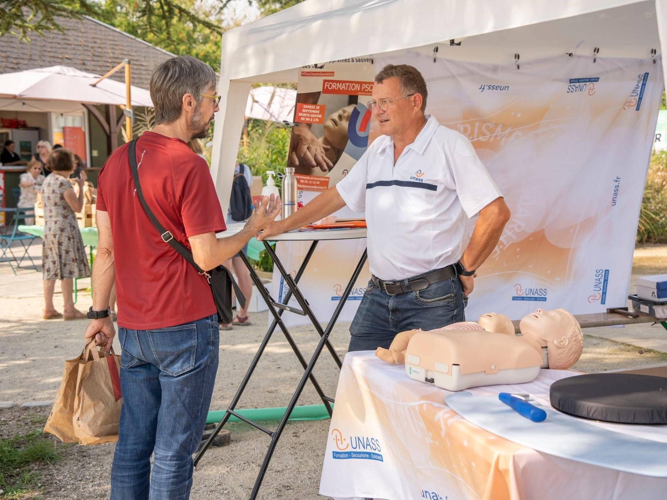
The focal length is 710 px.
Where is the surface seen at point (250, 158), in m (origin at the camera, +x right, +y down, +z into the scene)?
(-1.27, -1.40, 10.86)

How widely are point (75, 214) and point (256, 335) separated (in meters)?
2.75

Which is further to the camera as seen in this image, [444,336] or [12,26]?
[12,26]

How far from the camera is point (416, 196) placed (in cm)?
293

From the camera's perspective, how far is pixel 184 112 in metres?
2.36

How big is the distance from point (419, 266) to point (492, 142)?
1995 millimetres

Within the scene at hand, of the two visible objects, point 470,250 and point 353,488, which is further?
point 470,250

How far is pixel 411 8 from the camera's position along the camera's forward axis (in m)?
2.58

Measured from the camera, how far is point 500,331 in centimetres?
224

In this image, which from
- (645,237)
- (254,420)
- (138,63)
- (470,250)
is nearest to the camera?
(470,250)

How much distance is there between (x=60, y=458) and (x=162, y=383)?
6.08ft

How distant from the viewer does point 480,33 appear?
7.46 ft

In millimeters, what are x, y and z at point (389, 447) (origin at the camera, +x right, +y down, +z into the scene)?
(170, 603, 2161)

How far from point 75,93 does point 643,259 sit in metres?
8.96

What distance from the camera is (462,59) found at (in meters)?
4.51

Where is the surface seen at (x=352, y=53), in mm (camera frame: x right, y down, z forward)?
(76, -798, 2865)

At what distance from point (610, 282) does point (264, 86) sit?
13.4 meters

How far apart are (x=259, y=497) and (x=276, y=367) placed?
2275 mm

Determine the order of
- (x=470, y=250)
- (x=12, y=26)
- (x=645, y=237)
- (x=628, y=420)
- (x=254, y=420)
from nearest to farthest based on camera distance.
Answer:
(x=628, y=420), (x=470, y=250), (x=254, y=420), (x=12, y=26), (x=645, y=237)

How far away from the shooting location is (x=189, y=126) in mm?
2391

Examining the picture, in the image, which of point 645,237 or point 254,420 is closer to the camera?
point 254,420

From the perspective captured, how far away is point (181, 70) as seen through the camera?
234cm

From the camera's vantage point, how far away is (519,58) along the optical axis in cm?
458
